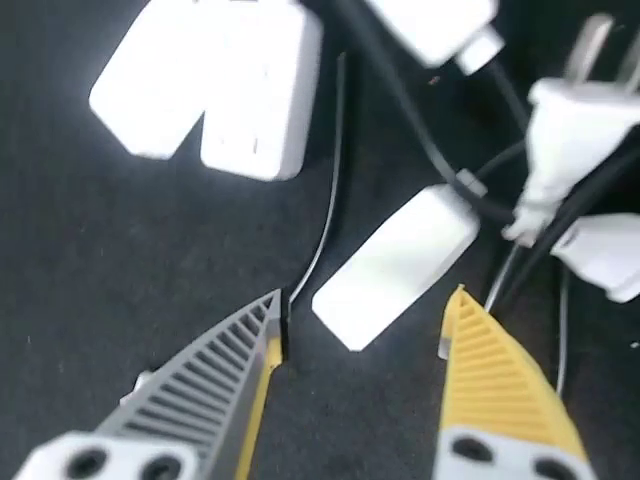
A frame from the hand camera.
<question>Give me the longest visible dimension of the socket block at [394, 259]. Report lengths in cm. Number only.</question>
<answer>5.3</answer>
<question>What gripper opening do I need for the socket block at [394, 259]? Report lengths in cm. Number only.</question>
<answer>2.1</answer>
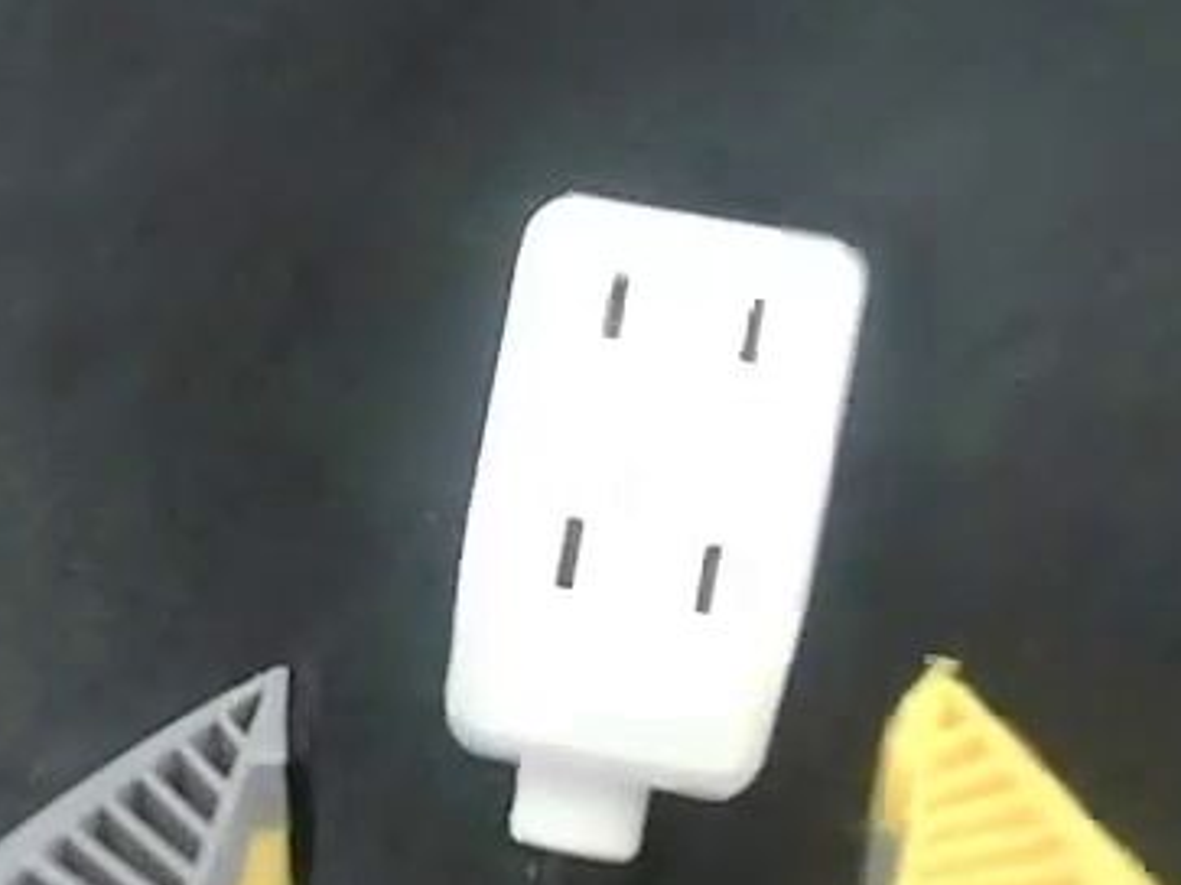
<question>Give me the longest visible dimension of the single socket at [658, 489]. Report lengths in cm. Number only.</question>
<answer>5.4</answer>
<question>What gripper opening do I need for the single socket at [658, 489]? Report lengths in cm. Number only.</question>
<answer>2.8</answer>
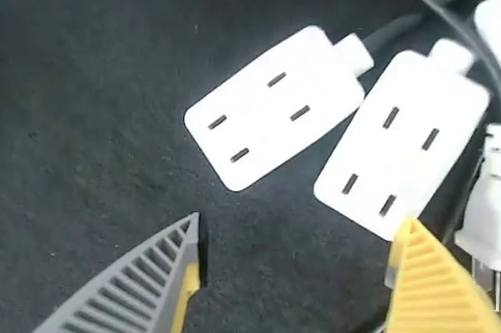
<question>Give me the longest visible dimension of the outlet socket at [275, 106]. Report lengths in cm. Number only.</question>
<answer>5.4</answer>
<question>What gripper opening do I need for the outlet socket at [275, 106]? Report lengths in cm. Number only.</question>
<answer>2.9</answer>
